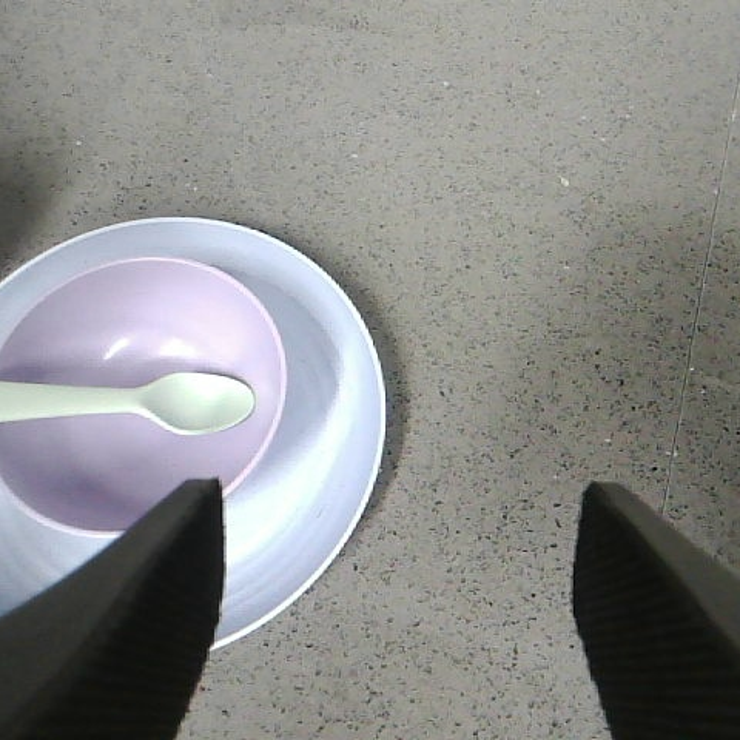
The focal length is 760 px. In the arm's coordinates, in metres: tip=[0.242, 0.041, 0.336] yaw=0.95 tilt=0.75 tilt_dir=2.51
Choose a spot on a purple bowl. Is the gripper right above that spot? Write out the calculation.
Purple bowl: pixel (131, 322)
Where the gripper would land: (386, 613)
Offset right in the picture ≈ -0.138 m
Offset up in the picture ≈ 0.143 m
Picture right, in the arm's axes = (cos(yaw), sin(yaw)) = (cos(0.95), sin(0.95)) = (0.582, 0.813)
Picture up, in the arm's axes = (-sin(yaw), cos(yaw)) = (-0.813, 0.582)
Move = offset right × picture right + offset up × picture up = -0.138 × (0.582, 0.813) + 0.143 × (-0.813, 0.582) = (-0.197, -0.029) m
Target = tip + move = (0.242, 0.041) + (-0.197, -0.029) = (0.045, 0.012) m
Distance to move = √((-0.197)² + (-0.029)²) = 0.199 m
Lined up (within 0.02 m)? 0.199 ≥ 0.02, so no
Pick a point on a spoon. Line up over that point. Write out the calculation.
Spoon: pixel (182, 401)
Where the gripper would land: (386, 613)
Offset right in the picture ≈ -0.104 m
Offset up in the picture ≈ 0.098 m
Picture right, in the arm's axes = (cos(yaw), sin(yaw)) = (cos(0.95), sin(0.95)) = (0.582, 0.813)
Picture up, in the arm's axes = (-sin(yaw), cos(yaw)) = (-0.813, 0.582)
Move = offset right × picture right + offset up × picture up = -0.104 × (0.582, 0.813) + 0.098 × (-0.813, 0.582) = (-0.140, -0.028) m
Target = tip + move = (0.242, 0.041) + (-0.140, -0.028) = (0.102, 0.013) m
Distance to move = √((-0.140)² + (-0.028)²) = 0.143 m
Lined up before the move (within 0.02 m)? 0.143 ≥ 0.02, so no
